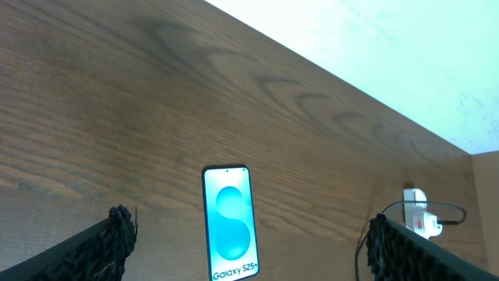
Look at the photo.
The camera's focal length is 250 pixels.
Input: Compared with the jaws, is the phone at column 229, row 215 on the left or the right?
Output: left
Input: How far does the hand need to go straight ahead to be even with the phone at column 229, row 215? (in millimeters) Leave out the unit.
Output: 209
